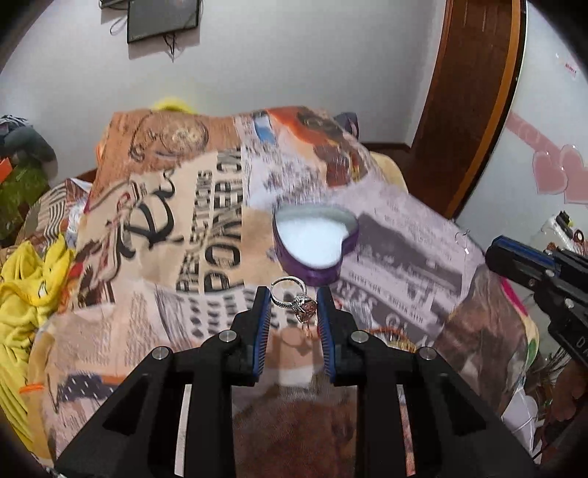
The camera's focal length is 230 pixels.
- nearer the camera, the newspaper-print blanket at (x=205, y=206) or the purple heart-shaped box at (x=312, y=239): The purple heart-shaped box.
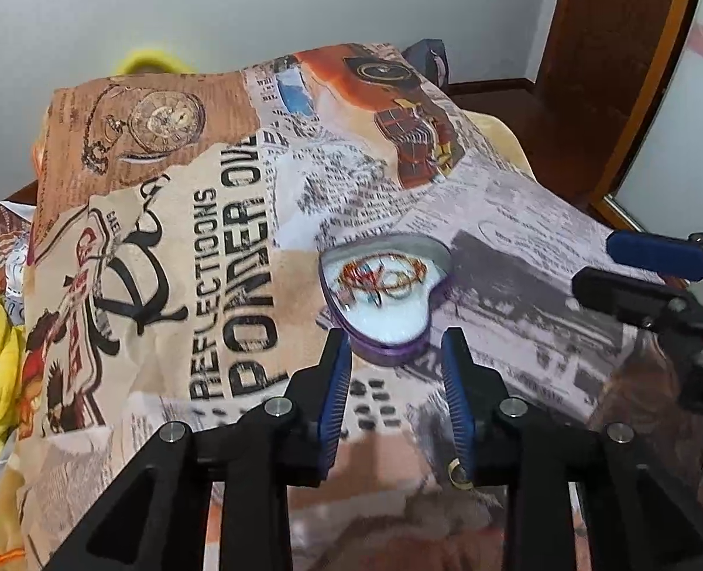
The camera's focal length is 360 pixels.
- nearer the camera, the printed bedspread at (x=209, y=235) or the point at (x=384, y=364): The point at (x=384, y=364).
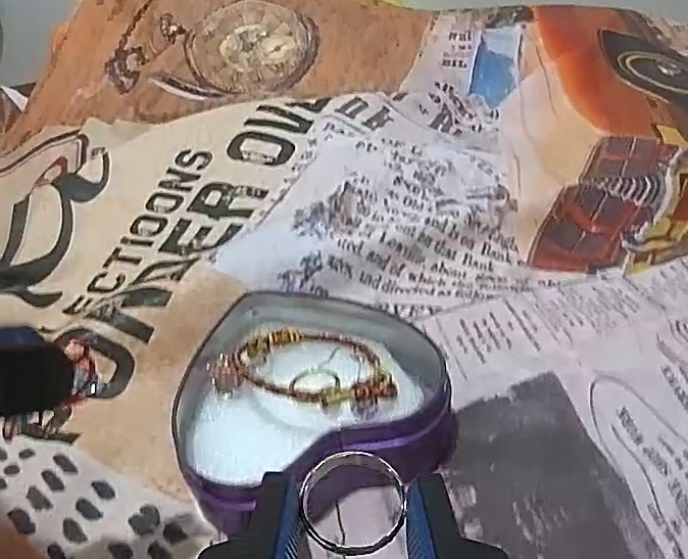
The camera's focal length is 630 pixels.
- nearer the camera, the tin at (x=437, y=426) or the point at (x=399, y=164): The tin at (x=437, y=426).
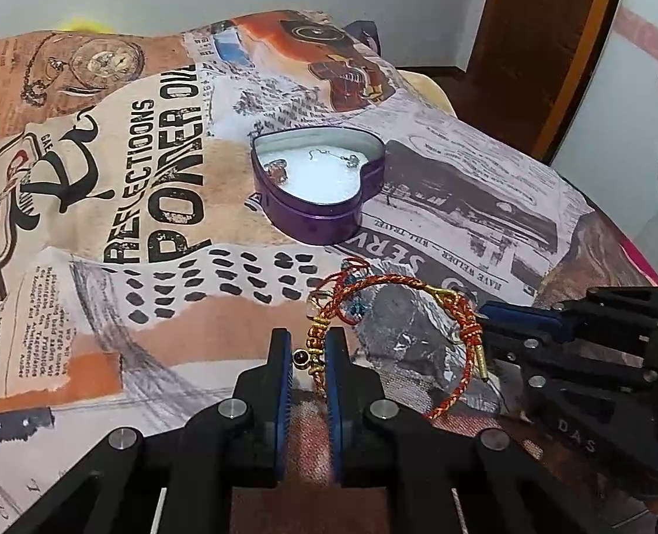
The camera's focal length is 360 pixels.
- nearer the camera, the open purple heart-shaped tin at (x=319, y=182) or the point at (x=89, y=104): The open purple heart-shaped tin at (x=319, y=182).
